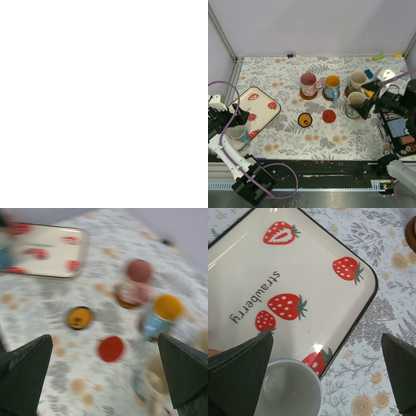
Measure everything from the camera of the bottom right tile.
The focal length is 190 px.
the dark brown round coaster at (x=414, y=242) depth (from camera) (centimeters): 41.5
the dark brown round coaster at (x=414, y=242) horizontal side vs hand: right
